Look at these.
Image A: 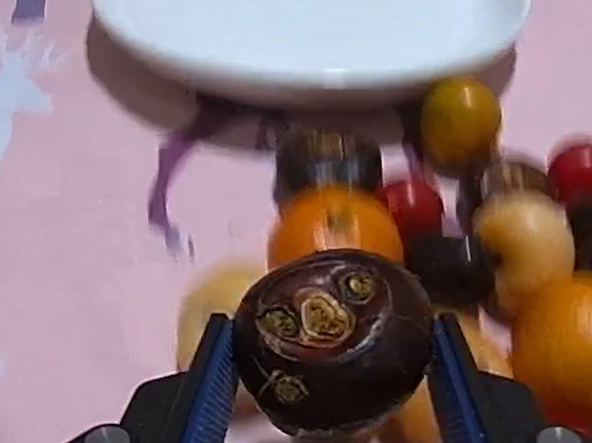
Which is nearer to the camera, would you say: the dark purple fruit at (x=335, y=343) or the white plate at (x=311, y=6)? The dark purple fruit is the nearer one.
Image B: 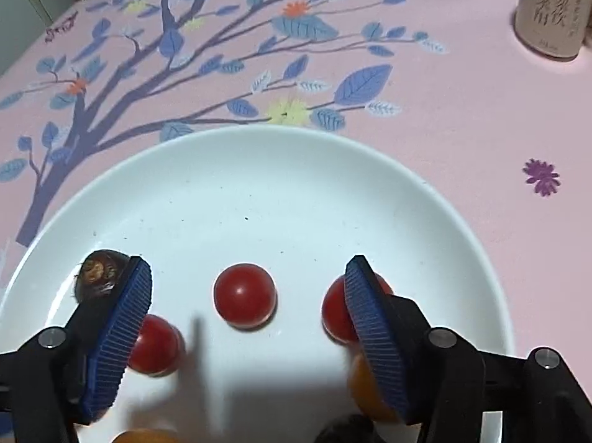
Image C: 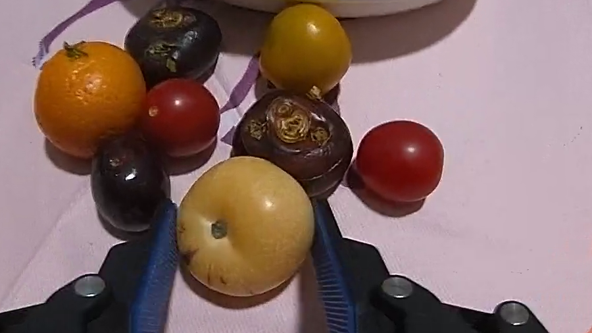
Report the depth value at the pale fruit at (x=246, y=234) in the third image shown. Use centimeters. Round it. 10 cm or so.
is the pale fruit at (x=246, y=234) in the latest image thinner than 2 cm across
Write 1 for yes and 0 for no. 0
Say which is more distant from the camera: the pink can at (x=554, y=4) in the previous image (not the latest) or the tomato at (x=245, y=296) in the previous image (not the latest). The pink can lies farther out.
